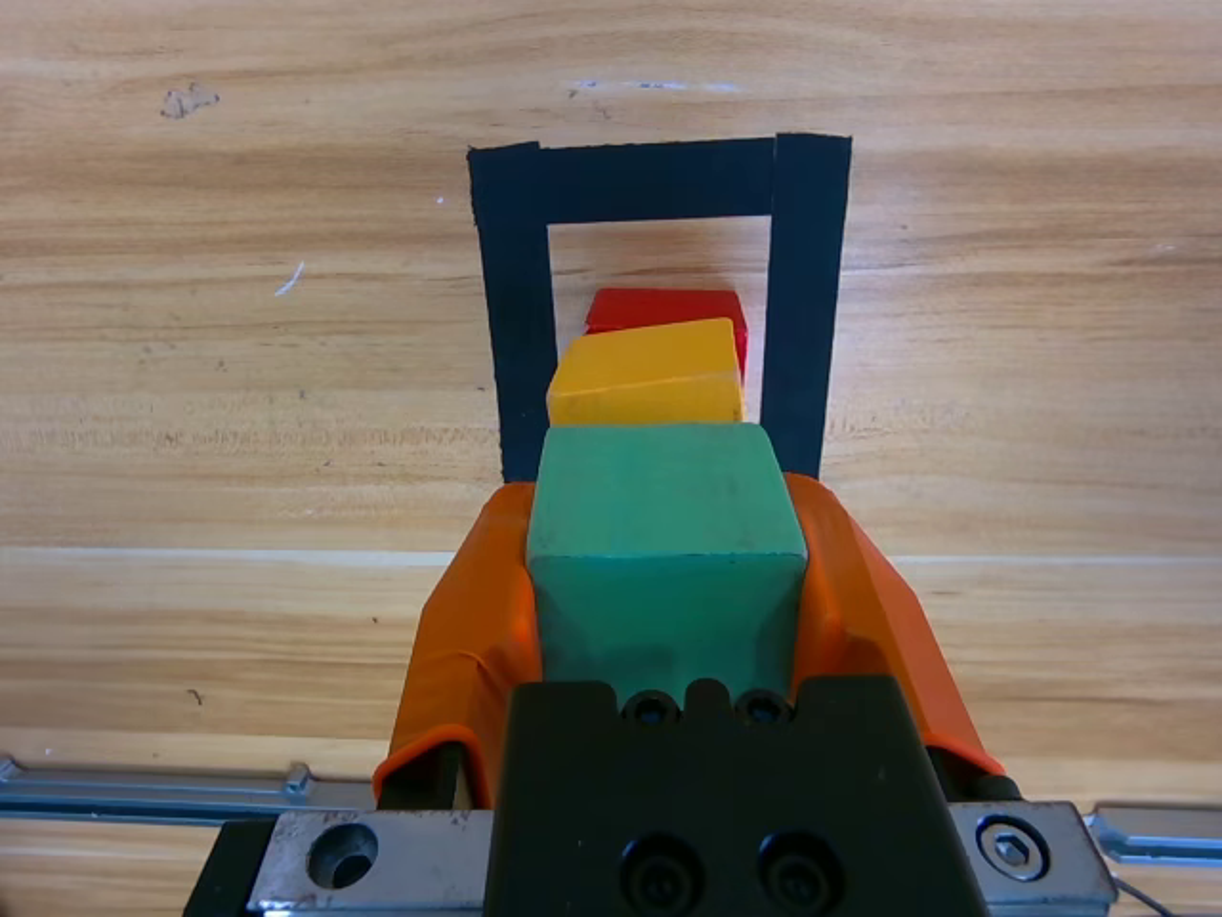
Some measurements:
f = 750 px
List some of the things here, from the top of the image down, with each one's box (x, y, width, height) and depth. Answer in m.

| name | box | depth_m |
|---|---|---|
| red block | [586, 288, 162, 86] | 0.207 |
| yellow block | [548, 319, 197, 107] | 0.144 |
| metal rail | [0, 757, 376, 68] | 0.317 |
| metal rail | [1086, 802, 136, 65] | 0.286 |

